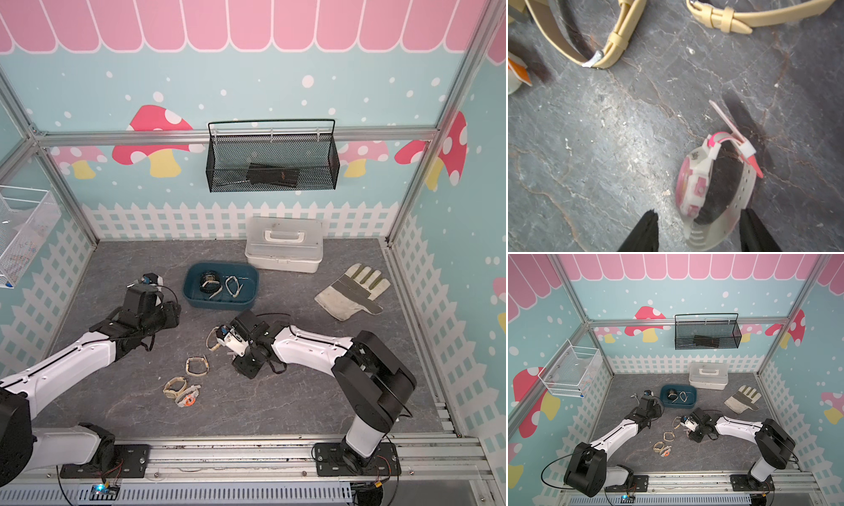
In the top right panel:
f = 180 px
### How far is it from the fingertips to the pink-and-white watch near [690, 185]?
2.3 cm.

